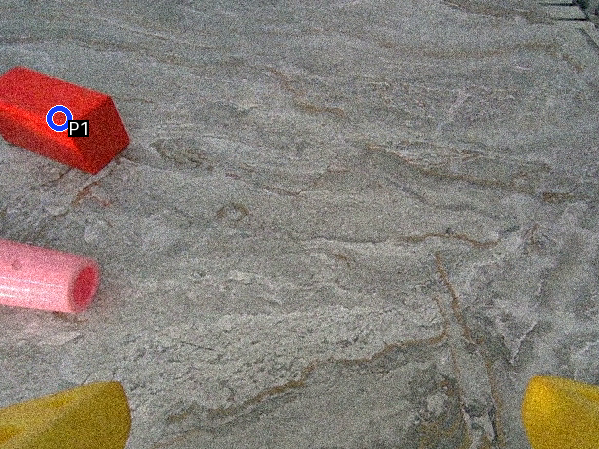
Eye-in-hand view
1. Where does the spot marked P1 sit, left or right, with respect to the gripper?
Left
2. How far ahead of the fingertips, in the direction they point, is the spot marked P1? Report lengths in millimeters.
Approximately 122mm
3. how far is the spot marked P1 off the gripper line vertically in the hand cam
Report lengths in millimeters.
Up by 47mm
